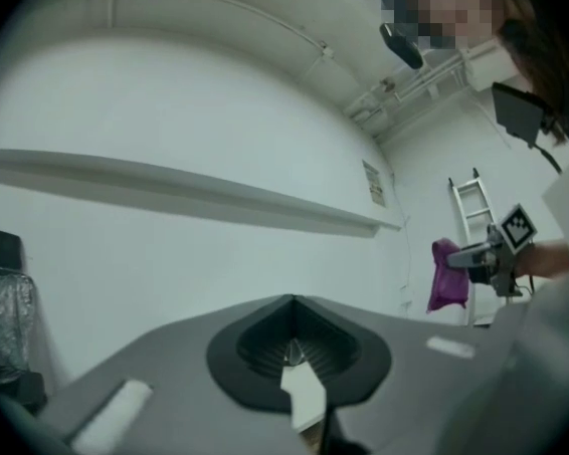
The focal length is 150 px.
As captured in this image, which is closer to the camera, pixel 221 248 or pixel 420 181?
pixel 221 248

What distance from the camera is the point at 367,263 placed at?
4.350 ft

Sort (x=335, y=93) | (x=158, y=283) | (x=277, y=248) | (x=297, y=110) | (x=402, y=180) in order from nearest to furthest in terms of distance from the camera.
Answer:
(x=158, y=283) → (x=277, y=248) → (x=297, y=110) → (x=335, y=93) → (x=402, y=180)

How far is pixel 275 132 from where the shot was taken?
2.804 ft

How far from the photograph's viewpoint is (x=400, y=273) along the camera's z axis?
150.7cm

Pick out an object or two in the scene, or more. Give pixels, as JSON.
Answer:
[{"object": "cloth", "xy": [447, 273]}, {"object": "ladder", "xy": [469, 207]}]

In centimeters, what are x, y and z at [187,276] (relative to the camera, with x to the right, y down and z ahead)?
(-43.6, 22.2, 60.2)

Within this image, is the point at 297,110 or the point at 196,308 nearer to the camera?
the point at 196,308

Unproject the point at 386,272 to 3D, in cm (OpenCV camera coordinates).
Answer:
(108.5, 48.9, 139.4)

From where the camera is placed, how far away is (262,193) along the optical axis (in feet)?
2.496

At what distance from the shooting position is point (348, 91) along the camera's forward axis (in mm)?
1323

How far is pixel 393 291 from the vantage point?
4.555ft

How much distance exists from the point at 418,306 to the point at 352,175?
5.862 feet

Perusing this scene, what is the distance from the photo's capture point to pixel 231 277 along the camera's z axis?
706mm

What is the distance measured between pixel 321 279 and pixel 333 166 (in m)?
0.853

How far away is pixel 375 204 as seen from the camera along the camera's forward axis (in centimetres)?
135.3

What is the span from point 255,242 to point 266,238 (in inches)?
2.81

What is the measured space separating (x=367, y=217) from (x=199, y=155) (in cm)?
129.3
